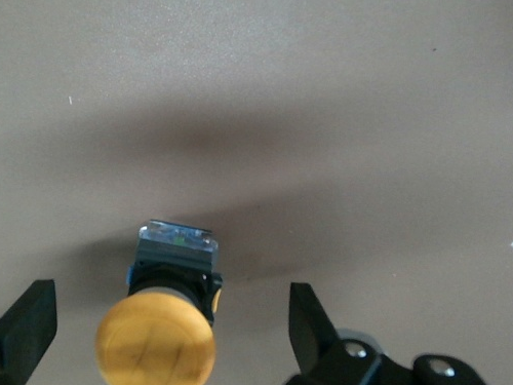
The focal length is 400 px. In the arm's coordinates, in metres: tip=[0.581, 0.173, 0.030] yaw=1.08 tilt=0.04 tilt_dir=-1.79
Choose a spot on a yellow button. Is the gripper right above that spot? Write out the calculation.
Yellow button: at (155, 343)
Spot straight below the gripper: (176, 293)
Offset right in the picture ≈ -0.003 m
Offset up in the picture ≈ 0.005 m, after correcting for the viewing angle (in raw pixels, the point is below the landing spot)
Picture right, in the arm's axes = (cos(yaw), sin(yaw)) = (cos(1.08), sin(1.08)) = (0.471, 0.882)
Picture up, in the arm's axes = (-sin(yaw), cos(yaw)) = (-0.882, 0.471)
Move = offset right * picture right + offset up * picture up = -0.003 * (0.471, 0.882) + 0.005 * (-0.882, 0.471) = (-0.006, 0.000) m
Target = tip + move = (0.581, 0.173) + (-0.006, 0.000) = (0.575, 0.173) m
Distance to move = sqrt((-0.006)^2 + 0.000^2) = 0.006 m
Lined up (within 0.02 m)? 0.006 < 0.02, so yes
